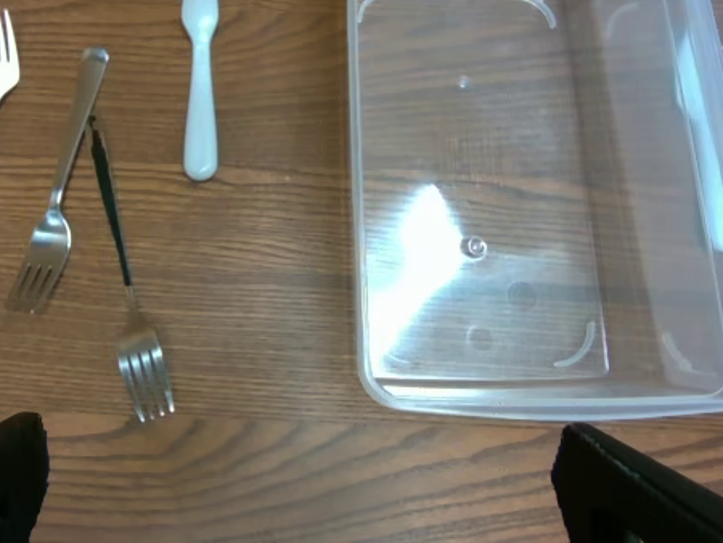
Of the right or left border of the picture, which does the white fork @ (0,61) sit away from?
right
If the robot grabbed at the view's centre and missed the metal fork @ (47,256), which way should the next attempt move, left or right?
left
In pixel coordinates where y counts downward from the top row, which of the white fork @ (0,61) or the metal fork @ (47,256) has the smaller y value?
the white fork
